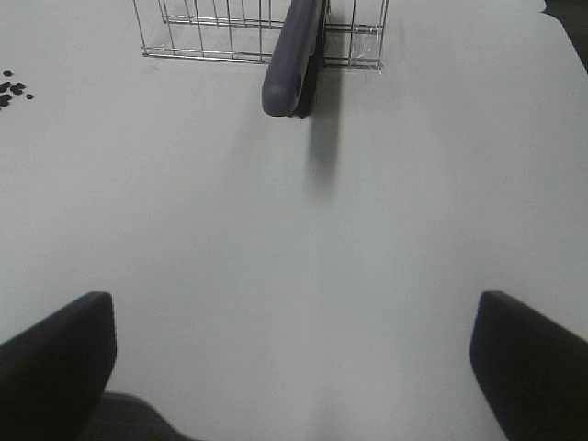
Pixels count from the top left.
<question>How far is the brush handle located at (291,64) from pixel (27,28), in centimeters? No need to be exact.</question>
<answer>44 centimeters</answer>
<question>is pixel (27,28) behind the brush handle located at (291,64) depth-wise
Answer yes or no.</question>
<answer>yes</answer>
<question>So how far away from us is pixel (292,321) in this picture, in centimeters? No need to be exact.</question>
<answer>36 centimeters</answer>
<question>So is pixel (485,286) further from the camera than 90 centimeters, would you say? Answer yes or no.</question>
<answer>no</answer>
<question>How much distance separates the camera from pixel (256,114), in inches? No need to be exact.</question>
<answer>20 inches</answer>
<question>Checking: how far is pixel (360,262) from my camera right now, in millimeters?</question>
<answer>395 millimeters</answer>
